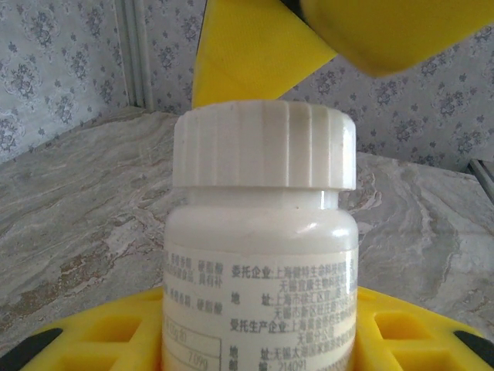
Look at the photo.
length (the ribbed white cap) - 0.037 m.
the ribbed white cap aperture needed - 0.015 m.
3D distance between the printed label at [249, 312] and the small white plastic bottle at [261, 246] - 0.011 m.
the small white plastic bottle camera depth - 0.050 m.
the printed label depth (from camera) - 0.049 m.
